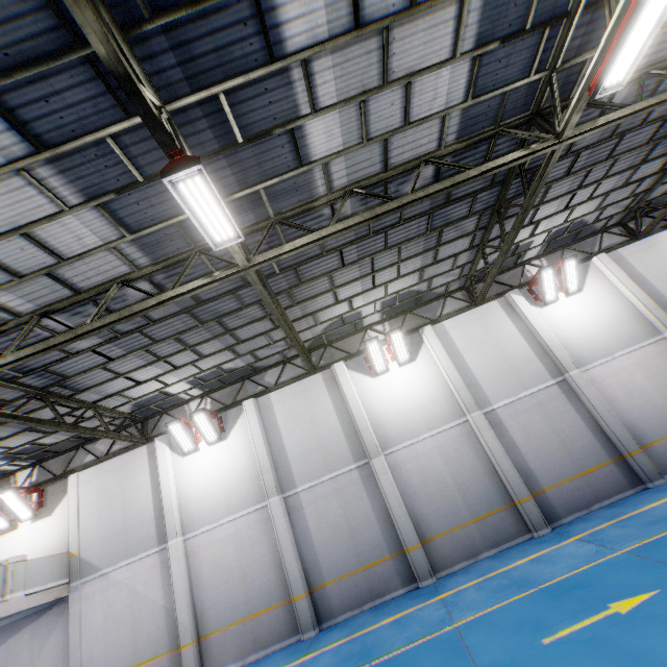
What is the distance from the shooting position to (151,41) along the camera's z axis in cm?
455

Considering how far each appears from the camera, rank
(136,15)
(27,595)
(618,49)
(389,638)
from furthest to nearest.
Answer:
1. (27,595)
2. (389,638)
3. (618,49)
4. (136,15)

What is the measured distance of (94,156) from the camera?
215 inches

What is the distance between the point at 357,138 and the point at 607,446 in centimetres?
1276

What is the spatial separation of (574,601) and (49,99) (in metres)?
12.0

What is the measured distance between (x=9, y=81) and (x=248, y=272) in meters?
4.28

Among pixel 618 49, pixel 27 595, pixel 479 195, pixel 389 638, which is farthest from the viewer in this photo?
pixel 27 595

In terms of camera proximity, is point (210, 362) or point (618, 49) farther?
point (210, 362)

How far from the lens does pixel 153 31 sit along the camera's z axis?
176 inches

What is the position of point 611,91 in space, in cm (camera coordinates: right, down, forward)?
(517, -451, 621)

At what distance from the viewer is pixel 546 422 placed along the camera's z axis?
12.0m

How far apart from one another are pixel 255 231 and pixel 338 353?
7.61 m

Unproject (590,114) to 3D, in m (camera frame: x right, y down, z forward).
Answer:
(6.69, -5.71, 8.69)

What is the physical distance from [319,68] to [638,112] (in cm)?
739

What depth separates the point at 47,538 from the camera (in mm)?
13094

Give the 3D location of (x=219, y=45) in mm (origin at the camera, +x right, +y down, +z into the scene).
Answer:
(-1657, -4185, 4844)

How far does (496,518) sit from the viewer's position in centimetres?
1107

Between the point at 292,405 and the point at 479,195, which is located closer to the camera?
the point at 479,195

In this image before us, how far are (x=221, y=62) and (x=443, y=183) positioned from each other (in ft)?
15.9

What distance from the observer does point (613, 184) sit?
1212cm

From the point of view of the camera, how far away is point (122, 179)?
5922mm

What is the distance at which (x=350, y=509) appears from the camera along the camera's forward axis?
38.7ft

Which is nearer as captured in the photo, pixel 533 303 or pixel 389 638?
pixel 389 638
